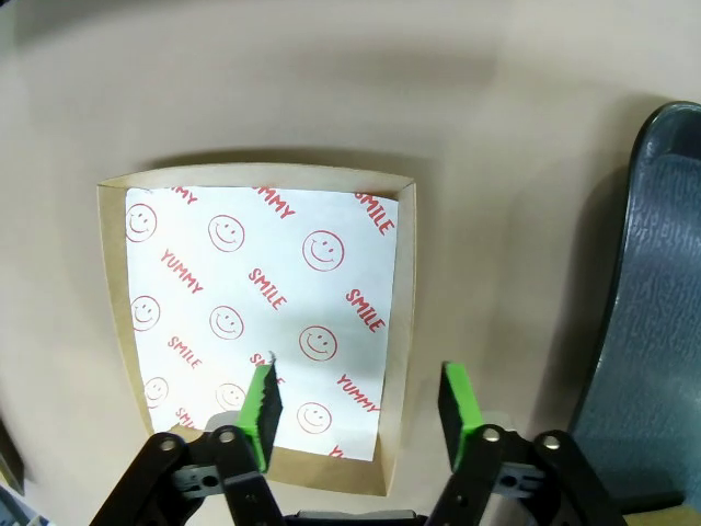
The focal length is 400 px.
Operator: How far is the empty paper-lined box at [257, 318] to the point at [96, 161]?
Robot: 12.0 cm.
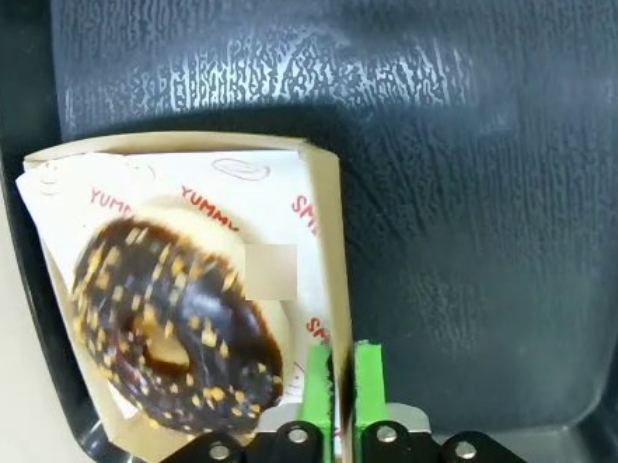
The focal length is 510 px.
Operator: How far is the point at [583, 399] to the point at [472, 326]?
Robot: 8.0 cm.
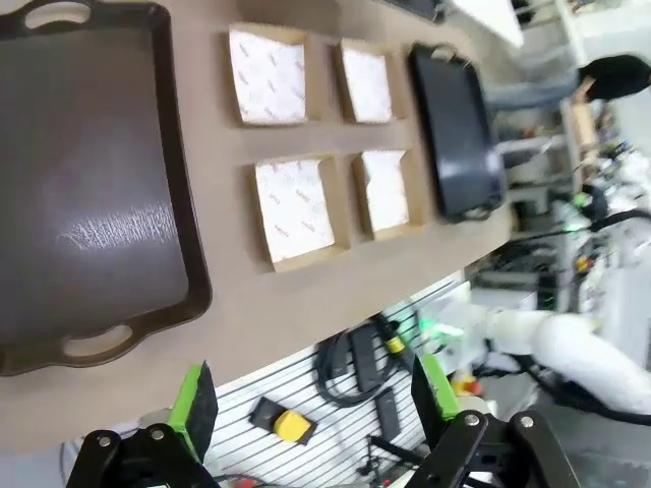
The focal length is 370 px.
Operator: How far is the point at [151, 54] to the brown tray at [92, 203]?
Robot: 19.4 cm.
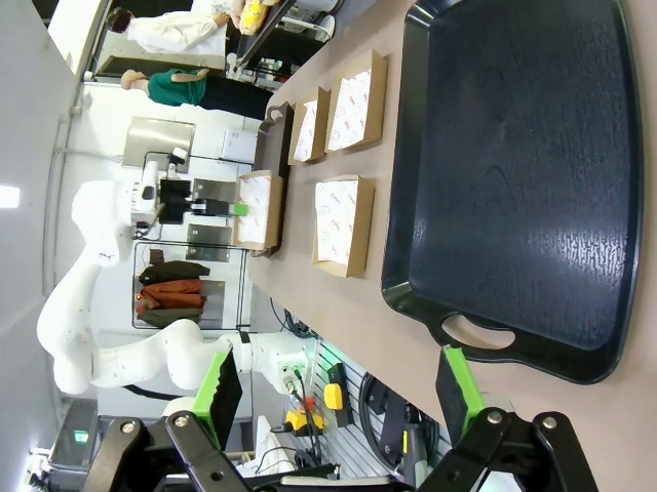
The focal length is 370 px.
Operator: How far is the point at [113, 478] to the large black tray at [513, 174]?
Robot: 33.5 cm.
